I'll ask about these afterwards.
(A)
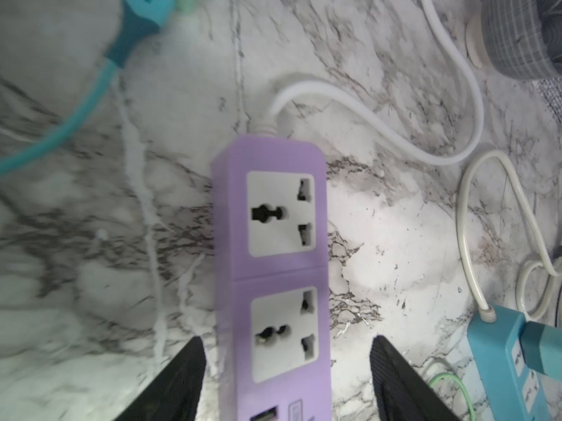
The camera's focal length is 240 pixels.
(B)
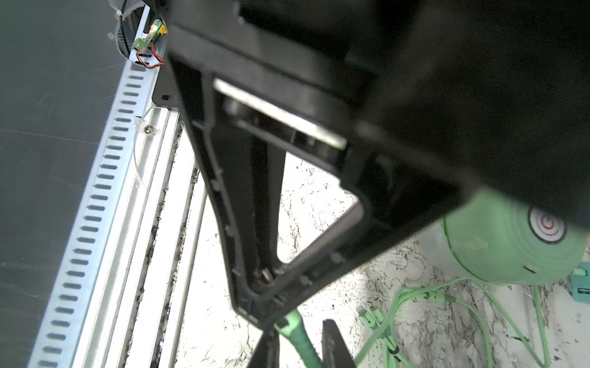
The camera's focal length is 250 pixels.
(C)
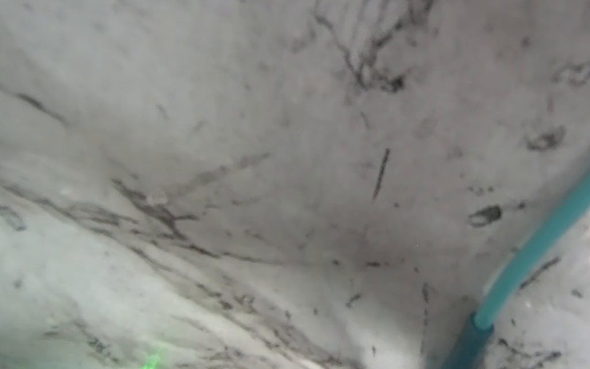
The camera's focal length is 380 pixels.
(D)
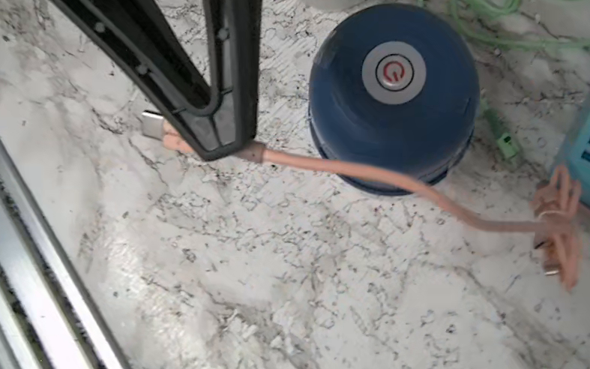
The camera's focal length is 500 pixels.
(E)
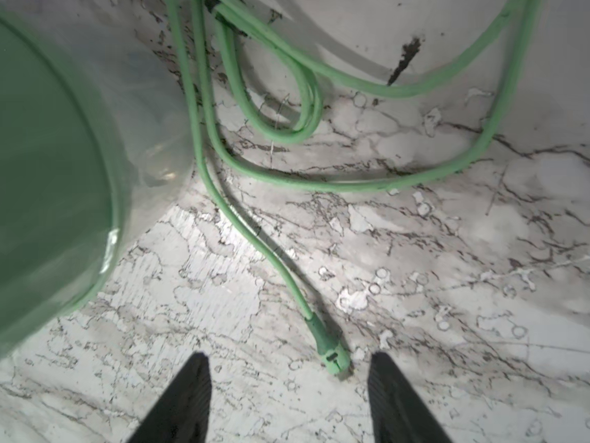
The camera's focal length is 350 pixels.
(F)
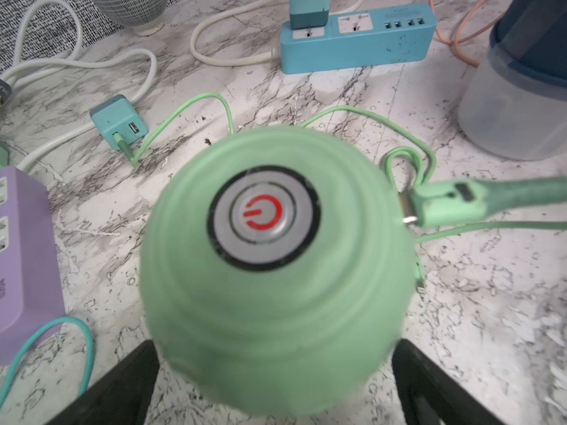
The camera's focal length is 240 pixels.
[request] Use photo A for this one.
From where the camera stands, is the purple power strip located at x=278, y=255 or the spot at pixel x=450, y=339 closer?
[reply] It's the purple power strip located at x=278, y=255.
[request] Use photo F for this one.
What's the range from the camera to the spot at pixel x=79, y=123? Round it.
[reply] The depth is 0.26 m.
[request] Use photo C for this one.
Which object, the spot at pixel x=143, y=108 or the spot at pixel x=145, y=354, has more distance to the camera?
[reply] The spot at pixel x=145, y=354 is the more distant one.
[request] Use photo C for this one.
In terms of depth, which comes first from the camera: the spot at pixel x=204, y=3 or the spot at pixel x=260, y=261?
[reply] Should be the spot at pixel x=204, y=3.
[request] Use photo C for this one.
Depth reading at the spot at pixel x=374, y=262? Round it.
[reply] Maybe 0.07 m.
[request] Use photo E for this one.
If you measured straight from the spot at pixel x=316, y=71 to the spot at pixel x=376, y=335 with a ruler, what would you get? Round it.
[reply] roughly 0.11 m
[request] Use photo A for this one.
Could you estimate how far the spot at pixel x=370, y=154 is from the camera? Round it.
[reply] 0.16 m or so.
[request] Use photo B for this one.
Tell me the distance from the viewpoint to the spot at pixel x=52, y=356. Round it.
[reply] Close to 0.24 m.
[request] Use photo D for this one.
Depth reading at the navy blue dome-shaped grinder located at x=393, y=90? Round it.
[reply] 0.23 m.
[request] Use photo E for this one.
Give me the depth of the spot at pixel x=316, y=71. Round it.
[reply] About 0.12 m.
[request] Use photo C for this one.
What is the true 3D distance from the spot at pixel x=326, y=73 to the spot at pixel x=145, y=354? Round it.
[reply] About 0.09 m apart.
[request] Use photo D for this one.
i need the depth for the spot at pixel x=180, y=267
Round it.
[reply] About 0.36 m from the camera.
